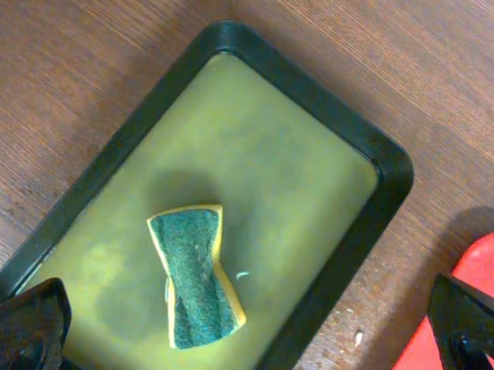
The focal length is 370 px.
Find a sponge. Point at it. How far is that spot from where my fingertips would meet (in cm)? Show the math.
Where the fingertips would meet: at (248, 297), depth ≈ 9.5 cm
Sponge: at (207, 315), depth ≈ 24.8 cm
Ahead = object depth - fingertip depth = 24.8 - 9.5 = 15.3 cm
Right of the fingertips ≈ -3.0 cm
Down from the fingertips ≈ 6.6 cm
Total distance = sqrt(ahead^2 + right^2 + down^2) = sqrt(15.3^2 + (-3.0)^2 + 6.6^2) = 16.9 cm
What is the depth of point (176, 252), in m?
0.25
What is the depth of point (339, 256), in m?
0.29
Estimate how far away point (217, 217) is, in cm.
25.9
